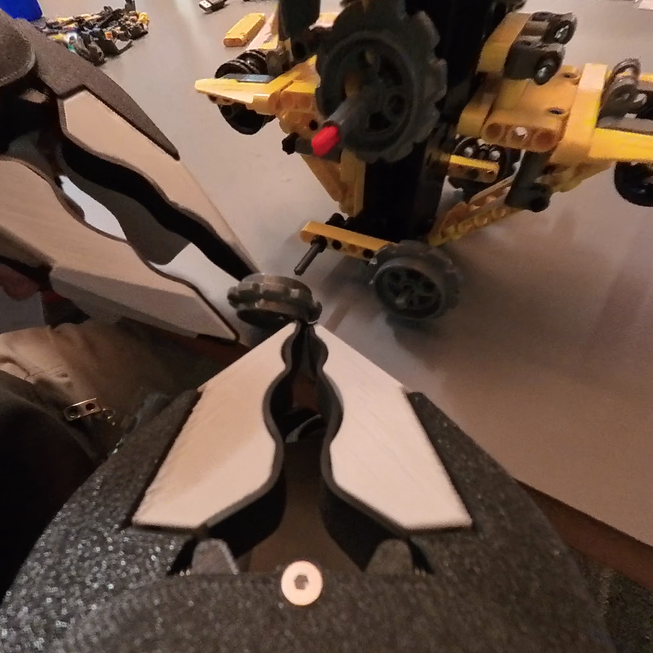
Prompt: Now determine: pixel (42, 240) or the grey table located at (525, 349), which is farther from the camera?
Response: grey table located at (525, 349)

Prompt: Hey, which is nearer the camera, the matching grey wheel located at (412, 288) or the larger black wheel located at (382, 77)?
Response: larger black wheel

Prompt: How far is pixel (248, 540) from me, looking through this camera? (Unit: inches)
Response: 2.6

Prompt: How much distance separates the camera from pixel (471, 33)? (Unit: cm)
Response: 12.0

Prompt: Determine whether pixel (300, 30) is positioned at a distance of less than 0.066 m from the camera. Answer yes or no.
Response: no

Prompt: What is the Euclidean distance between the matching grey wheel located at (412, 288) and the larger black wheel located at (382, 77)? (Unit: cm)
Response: 7.1

